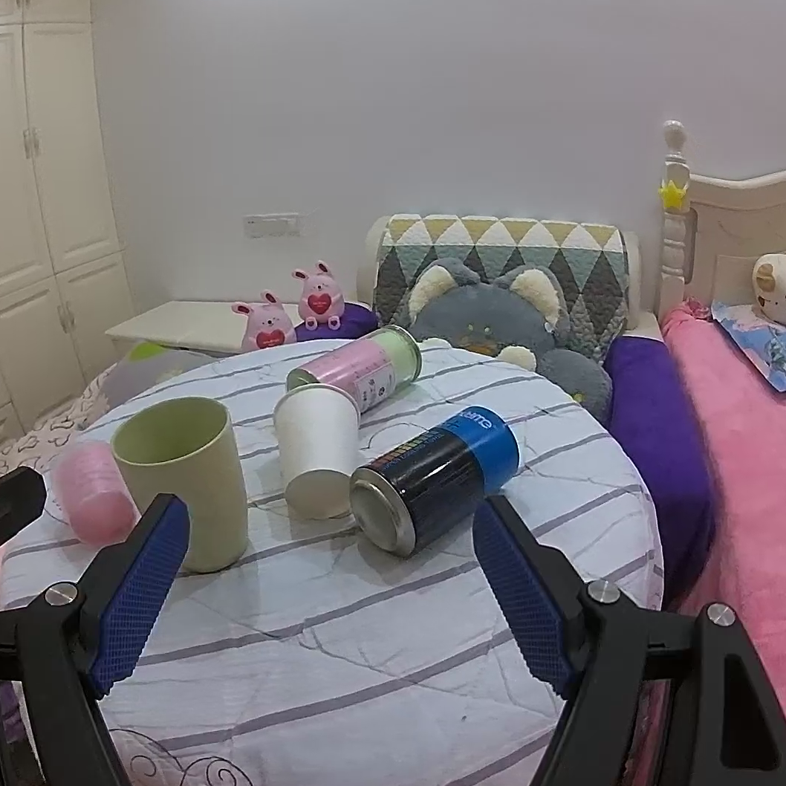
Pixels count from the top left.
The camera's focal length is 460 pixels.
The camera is 8.8 inches above the tabletop.
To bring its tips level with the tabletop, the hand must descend 5.3 inches.
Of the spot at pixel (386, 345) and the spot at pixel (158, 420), the spot at pixel (158, 420) is higher.
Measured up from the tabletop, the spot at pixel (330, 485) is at 1.2 inches.
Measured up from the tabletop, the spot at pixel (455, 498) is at 1.4 inches.
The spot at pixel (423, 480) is 2.1 inches above the tabletop.
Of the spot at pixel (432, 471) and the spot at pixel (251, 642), the spot at pixel (432, 471) is higher.
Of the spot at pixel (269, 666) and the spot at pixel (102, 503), the spot at pixel (269, 666) is lower.
